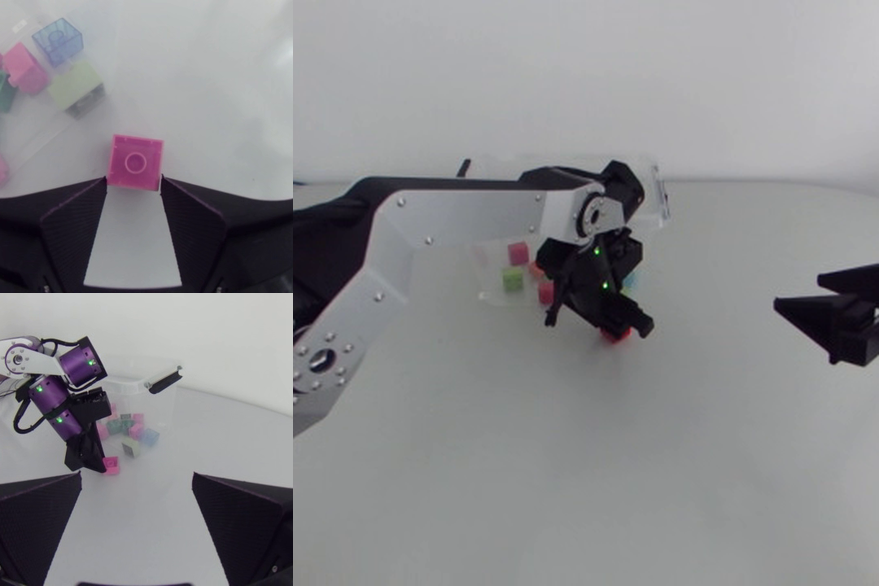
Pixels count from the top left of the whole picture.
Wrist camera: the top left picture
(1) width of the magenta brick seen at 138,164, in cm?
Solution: Just about 3.1 cm.
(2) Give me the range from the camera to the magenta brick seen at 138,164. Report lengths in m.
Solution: Looks like 0.111 m.
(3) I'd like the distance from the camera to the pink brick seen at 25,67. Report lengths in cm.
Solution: The depth is 11.2 cm.
